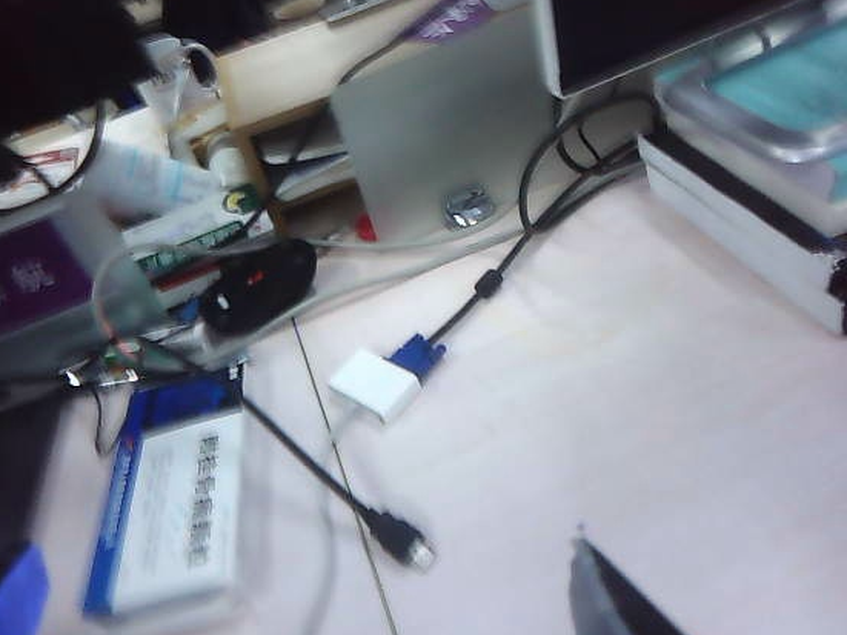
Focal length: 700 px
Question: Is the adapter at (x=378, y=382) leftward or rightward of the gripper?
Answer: right

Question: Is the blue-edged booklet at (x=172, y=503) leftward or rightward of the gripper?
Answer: left

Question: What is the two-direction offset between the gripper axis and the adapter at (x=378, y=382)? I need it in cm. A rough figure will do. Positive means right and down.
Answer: [1, 23]

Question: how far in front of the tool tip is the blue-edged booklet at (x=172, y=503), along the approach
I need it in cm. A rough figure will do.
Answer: 27

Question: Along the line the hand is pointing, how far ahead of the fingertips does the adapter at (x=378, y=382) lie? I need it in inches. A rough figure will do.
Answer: 14

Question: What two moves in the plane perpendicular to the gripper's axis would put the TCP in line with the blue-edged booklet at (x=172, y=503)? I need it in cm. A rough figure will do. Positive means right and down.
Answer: [-12, 27]

